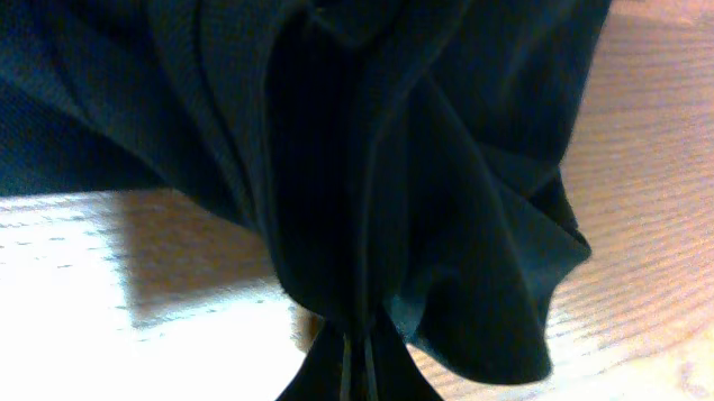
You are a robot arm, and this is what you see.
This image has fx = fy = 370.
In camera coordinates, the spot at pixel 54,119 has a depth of 3.2 in.
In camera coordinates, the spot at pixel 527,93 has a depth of 5.1 in.
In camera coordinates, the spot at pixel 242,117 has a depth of 3.7 in.
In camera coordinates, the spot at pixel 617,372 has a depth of 7.4 in.
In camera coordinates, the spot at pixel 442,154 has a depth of 4.5 in.
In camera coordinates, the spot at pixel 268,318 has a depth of 4.3 in.
